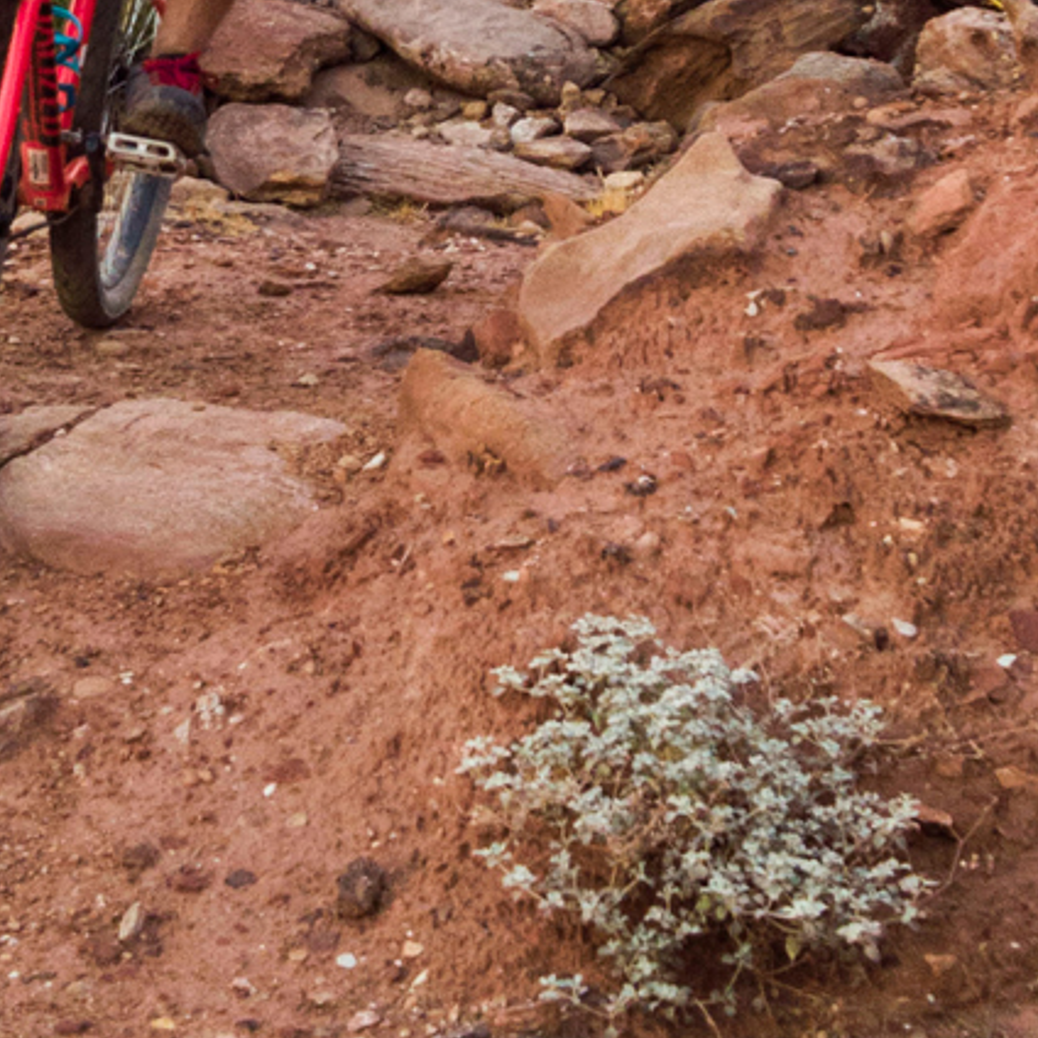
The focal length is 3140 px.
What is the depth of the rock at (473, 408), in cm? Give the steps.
Endpoints: (400, 372), (559, 478)
True span ≈ 28.3 cm
Span in pixels = √((559 - 400)² + (478 - 372)²) = 191 px
Distance = focal length · true span / span in pixels = 3140 · 28.3 / 191 = 465.2 cm
